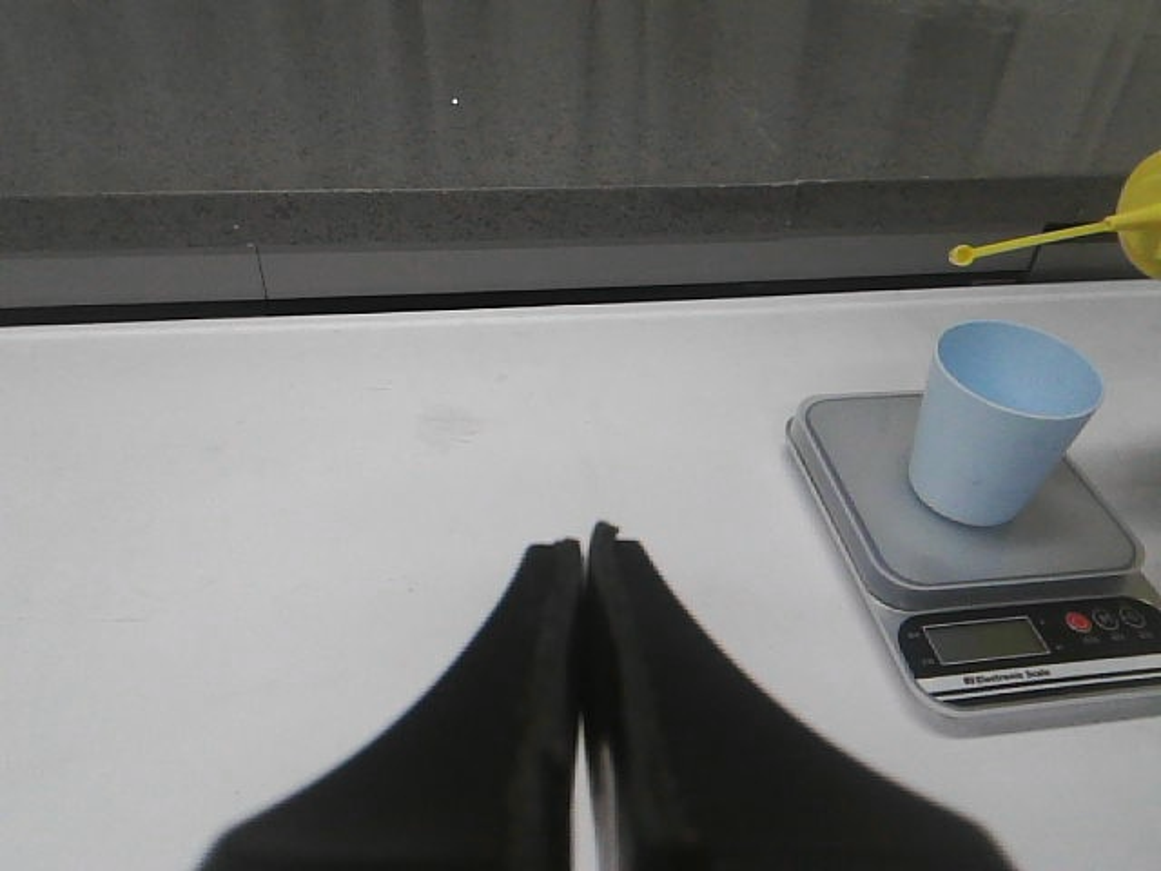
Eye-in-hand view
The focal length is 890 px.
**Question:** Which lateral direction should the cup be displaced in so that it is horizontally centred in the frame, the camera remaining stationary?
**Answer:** Left

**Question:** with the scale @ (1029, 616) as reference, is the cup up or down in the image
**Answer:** Up

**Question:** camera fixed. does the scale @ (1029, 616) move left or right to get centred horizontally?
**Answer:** Left

